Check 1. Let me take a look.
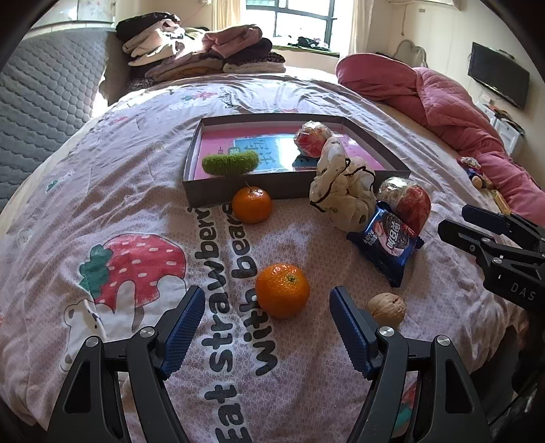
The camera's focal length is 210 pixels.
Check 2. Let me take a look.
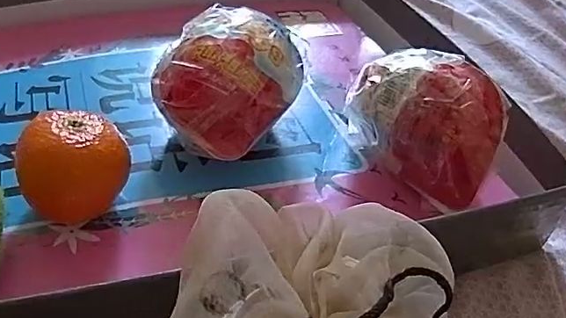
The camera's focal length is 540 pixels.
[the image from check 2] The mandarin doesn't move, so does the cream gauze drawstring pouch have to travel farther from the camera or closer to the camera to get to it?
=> farther
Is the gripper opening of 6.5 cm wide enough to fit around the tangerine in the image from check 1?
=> Yes.
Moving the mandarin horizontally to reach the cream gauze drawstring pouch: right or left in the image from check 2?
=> right
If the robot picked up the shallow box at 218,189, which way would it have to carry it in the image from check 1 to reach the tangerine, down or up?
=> down
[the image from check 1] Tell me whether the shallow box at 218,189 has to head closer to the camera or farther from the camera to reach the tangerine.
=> closer
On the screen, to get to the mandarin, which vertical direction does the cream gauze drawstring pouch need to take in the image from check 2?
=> up
